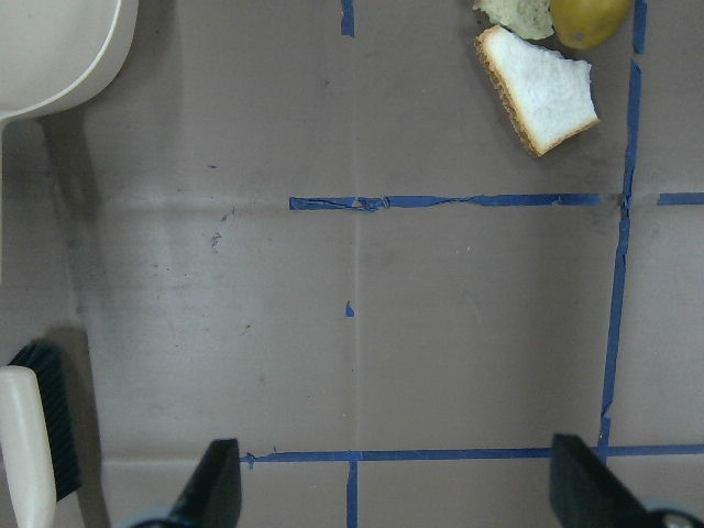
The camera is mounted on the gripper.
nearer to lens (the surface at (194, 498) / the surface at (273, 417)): the surface at (194, 498)
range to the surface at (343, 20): 41.3cm
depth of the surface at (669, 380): 47.3cm
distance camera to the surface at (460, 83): 42.4cm
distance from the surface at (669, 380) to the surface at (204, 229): 44.6cm
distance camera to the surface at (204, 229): 44.5cm
